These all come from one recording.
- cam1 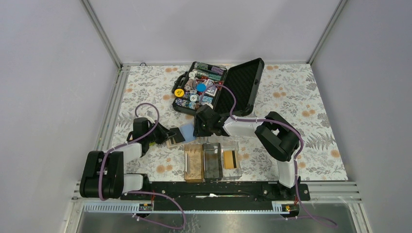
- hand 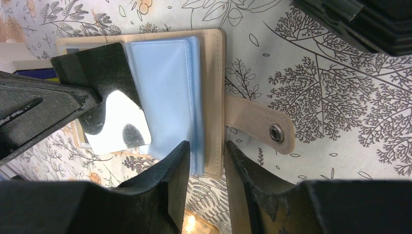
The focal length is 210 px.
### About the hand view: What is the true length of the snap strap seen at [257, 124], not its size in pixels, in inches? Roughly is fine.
2

